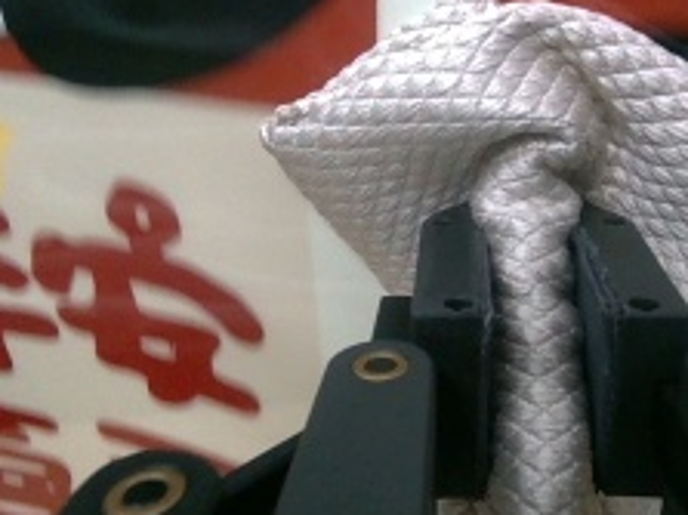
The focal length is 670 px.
1. Taking 3.5 cm as the threshold, is the surface at (680, 417) beyond it from the camera?
A) No
B) Yes
B
2. What distance is the bunched whitish cloth near (544, 124) from the camera at?
A) 3.3 cm
B) 8.3 cm
C) 5.3 cm
B
3. The surface at (661, 433) closer than the surface at (53, 81)?
A) No
B) Yes
B
